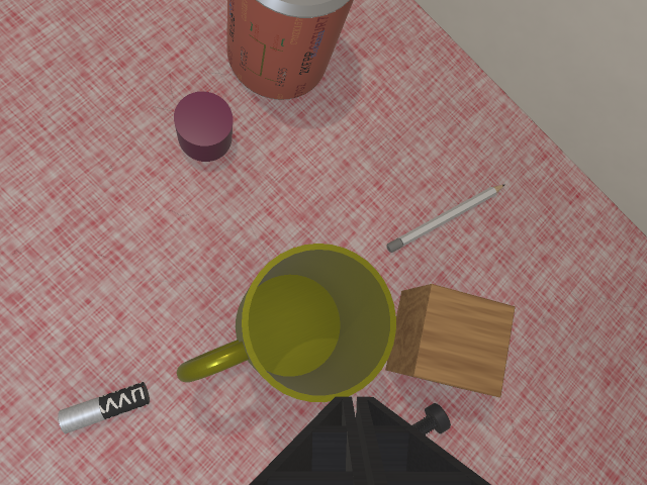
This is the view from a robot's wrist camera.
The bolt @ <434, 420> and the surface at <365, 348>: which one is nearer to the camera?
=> That's the surface at <365, 348>.
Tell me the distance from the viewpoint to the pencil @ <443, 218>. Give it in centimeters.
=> Estimated at 38 centimeters.
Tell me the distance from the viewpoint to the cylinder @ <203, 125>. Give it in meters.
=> It's 0.33 meters away.
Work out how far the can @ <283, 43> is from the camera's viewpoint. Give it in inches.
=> 12 inches.
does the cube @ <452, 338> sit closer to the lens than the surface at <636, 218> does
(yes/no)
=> yes
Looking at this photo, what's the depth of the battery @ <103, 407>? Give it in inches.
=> The battery @ <103, 407> sits about 12 inches away.
